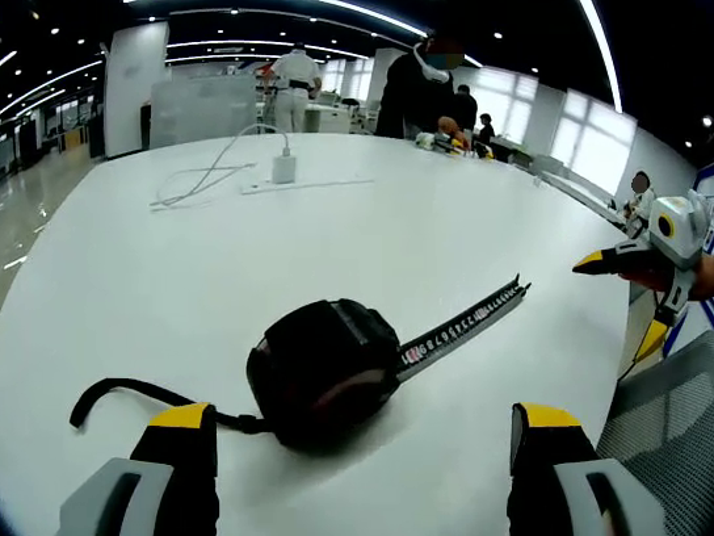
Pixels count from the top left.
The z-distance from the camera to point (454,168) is 0.918 m.
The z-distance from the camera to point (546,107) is 3.789 m.
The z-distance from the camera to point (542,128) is 4.020 m.
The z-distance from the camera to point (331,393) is 0.117 m.
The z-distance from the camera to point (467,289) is 0.315 m.
